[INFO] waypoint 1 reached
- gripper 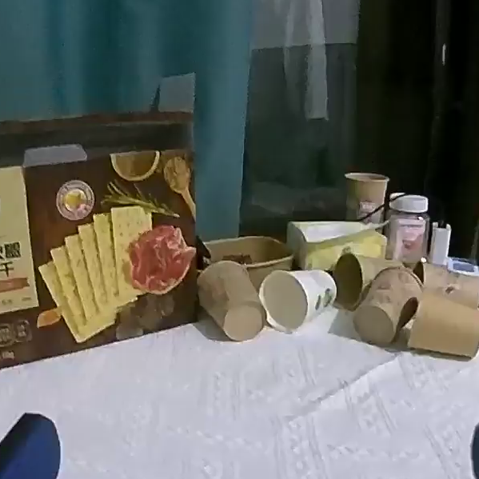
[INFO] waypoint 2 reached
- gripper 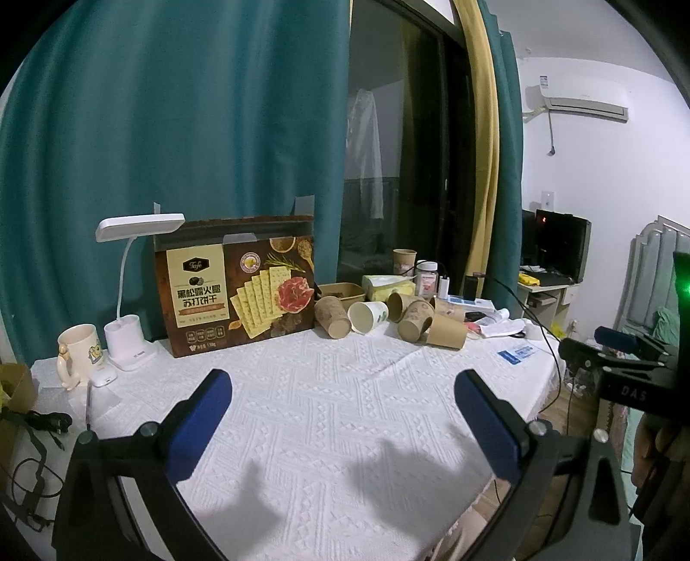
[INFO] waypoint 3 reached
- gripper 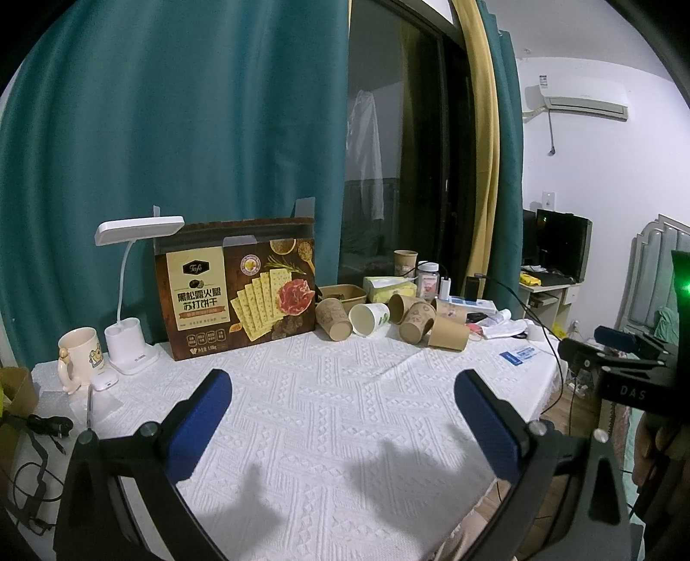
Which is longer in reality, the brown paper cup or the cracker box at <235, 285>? the cracker box
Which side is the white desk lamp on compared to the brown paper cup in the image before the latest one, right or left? left
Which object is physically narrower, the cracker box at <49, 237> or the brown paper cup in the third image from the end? the brown paper cup
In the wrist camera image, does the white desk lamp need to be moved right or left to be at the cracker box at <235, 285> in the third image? right
